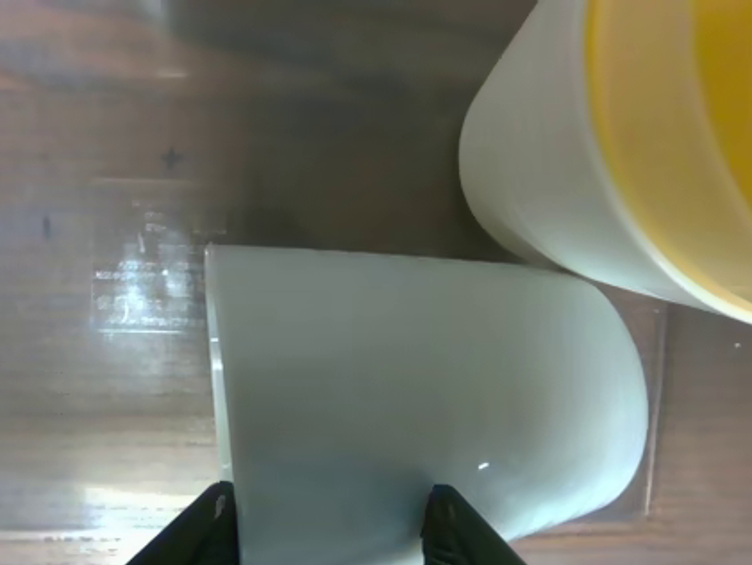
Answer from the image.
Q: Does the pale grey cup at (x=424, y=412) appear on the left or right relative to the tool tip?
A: Right.
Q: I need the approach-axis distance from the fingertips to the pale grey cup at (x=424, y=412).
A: 1.5 centimeters.
